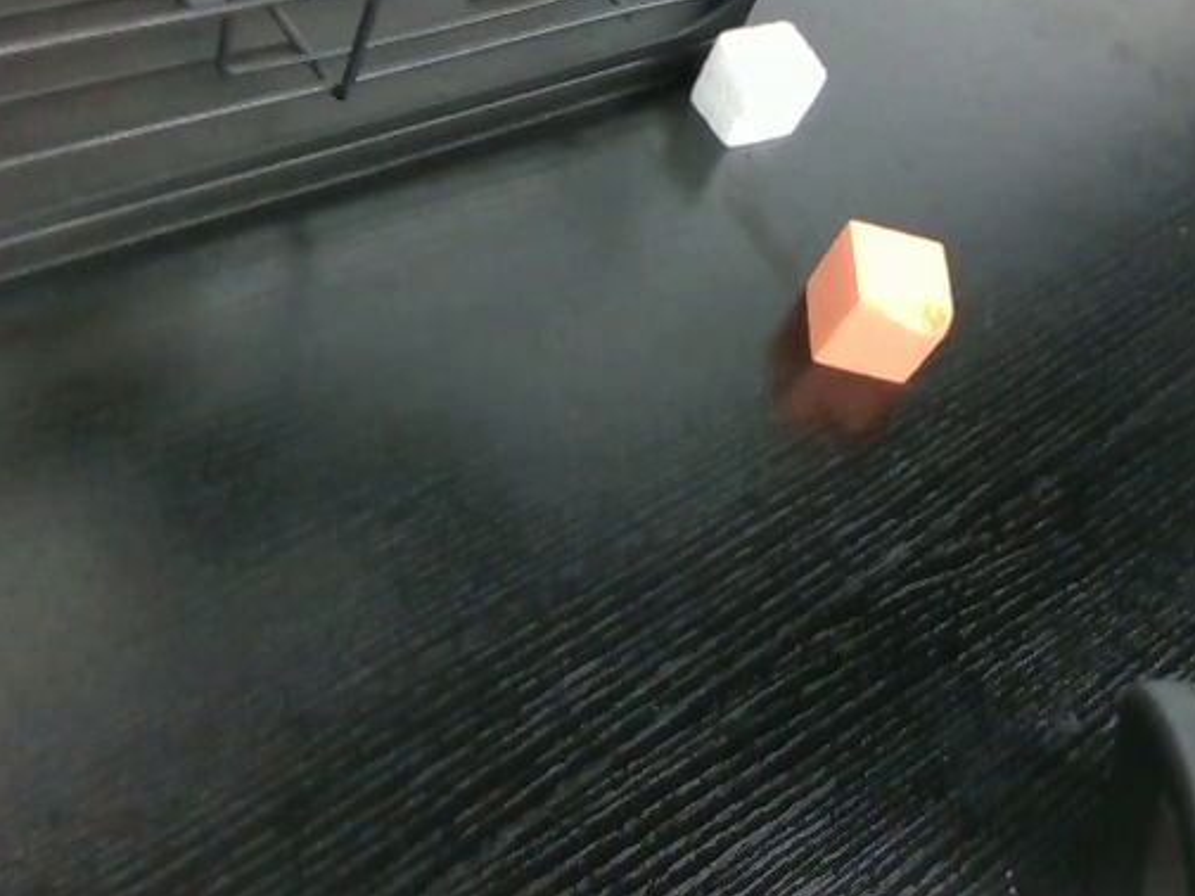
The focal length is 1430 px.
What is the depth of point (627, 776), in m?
0.09
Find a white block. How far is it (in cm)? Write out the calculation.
Location: (759, 84)
Endpoints: (707, 122), (807, 43)
Size in the image = √((807 - 707)² + (122 - 43)²) = 127 px
Physical size ≈ 4.8 cm
Distance = focal length × physical size / size in the image = 1430 × 4.8 / 127 = 54.0 cm
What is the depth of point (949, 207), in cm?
58.8
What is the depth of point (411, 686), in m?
0.38
